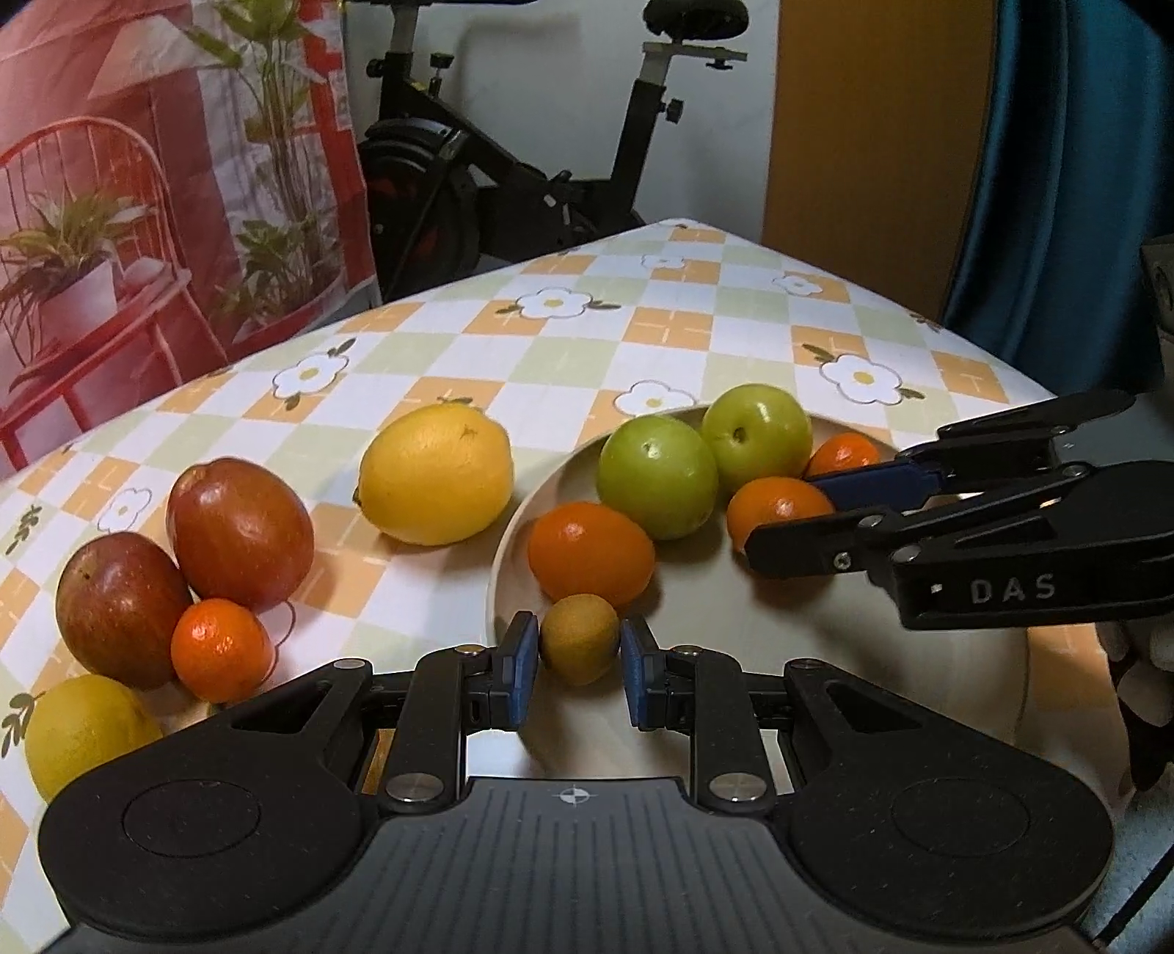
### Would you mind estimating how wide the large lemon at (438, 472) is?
60 millimeters.

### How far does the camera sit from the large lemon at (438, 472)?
193 millimeters.

